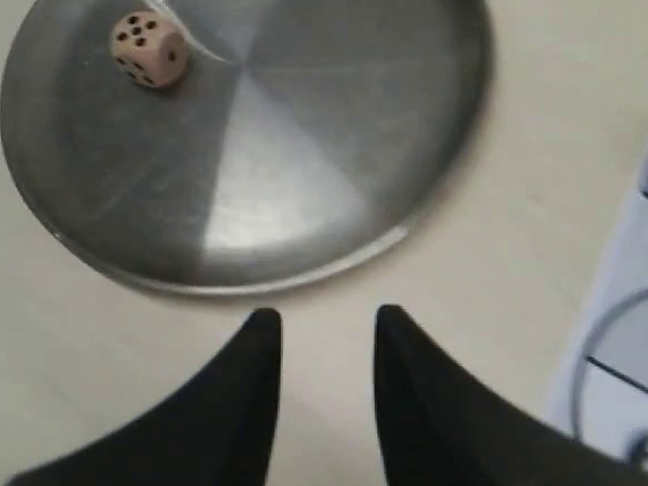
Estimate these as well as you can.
Checking: how far is pixel 527,276 from the die at 149,47?
0.215 meters.
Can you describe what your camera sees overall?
A round, shiny metal plate rests on a pale surface, with a light orange-pink die with dark pips on it near the upper left. Two dark gripper fingers reach up from the bottom edge. At the right is part of a white item with dark markings, too blurry to make out clearly.
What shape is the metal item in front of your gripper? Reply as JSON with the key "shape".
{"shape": "round"}
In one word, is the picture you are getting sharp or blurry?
Blurry
which one closer to camera, pixel 561,287 or pixel 272,424?
Pixel 272,424.
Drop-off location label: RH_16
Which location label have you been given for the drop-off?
RH_16
Find the depth of the die at 149,47.
0.280 meters.
